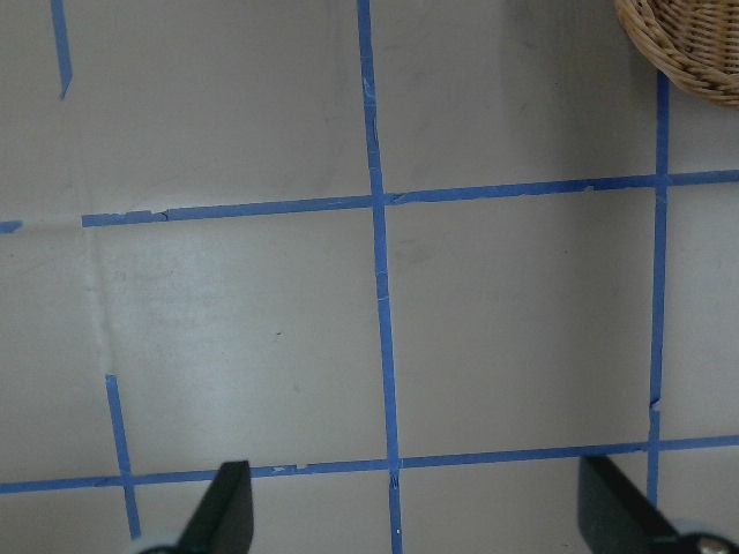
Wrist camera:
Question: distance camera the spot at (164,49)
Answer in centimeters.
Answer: 42.3 centimeters.

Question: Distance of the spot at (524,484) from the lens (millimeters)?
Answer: 490 millimeters or so.

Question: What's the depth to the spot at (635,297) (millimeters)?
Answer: Maybe 460 millimeters.

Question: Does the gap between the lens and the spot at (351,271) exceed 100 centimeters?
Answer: no

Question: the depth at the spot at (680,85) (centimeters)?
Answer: Close to 36.1 centimeters.

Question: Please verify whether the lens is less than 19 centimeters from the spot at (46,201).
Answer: no

